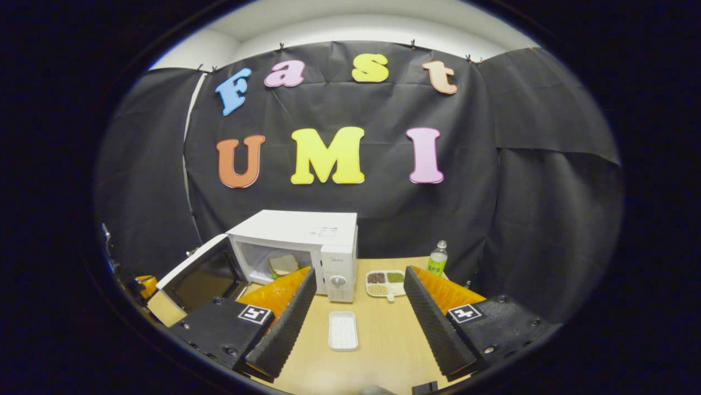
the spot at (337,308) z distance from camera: 17.5 inches
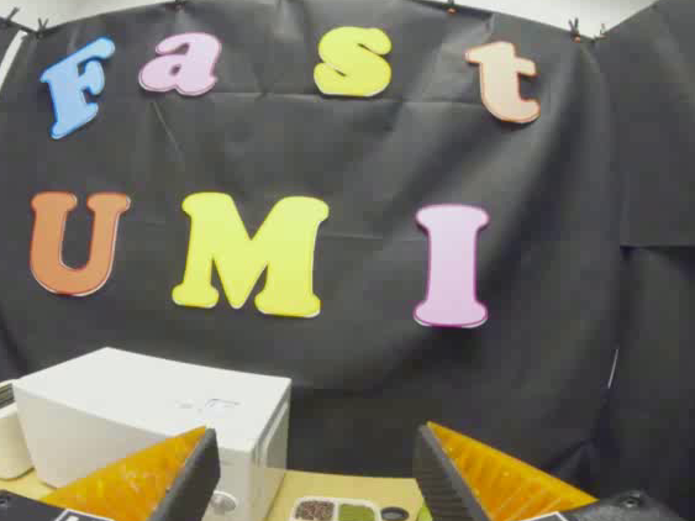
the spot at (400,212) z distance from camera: 34.4 inches
